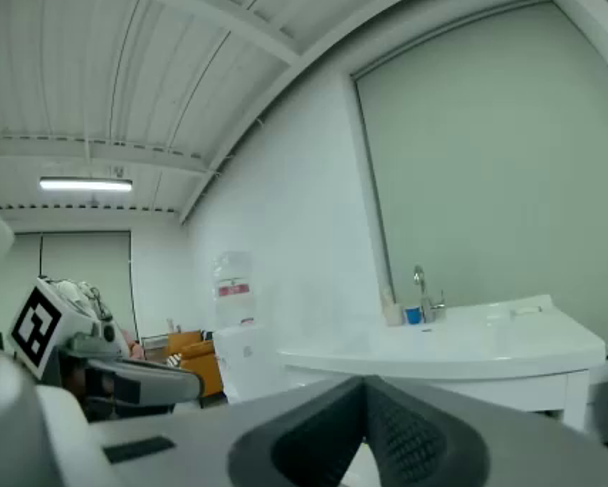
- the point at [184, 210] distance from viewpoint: 376cm
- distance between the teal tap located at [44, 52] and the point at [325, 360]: teal tap not visible
